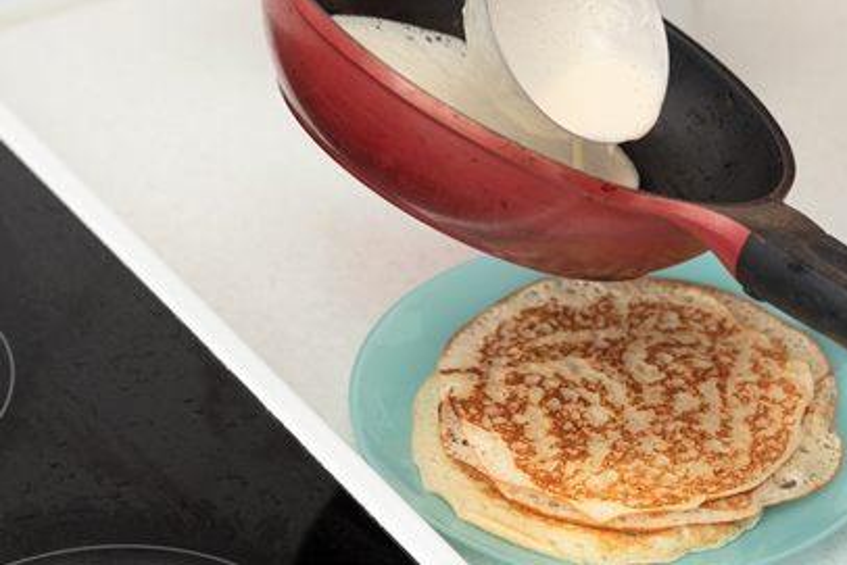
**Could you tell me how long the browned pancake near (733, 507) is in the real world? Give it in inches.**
6.7 in

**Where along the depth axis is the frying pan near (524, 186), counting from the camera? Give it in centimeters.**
93.6 cm

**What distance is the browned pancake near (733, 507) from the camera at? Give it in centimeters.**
102.3 cm

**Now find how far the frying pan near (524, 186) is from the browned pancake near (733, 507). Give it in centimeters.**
18.6 cm

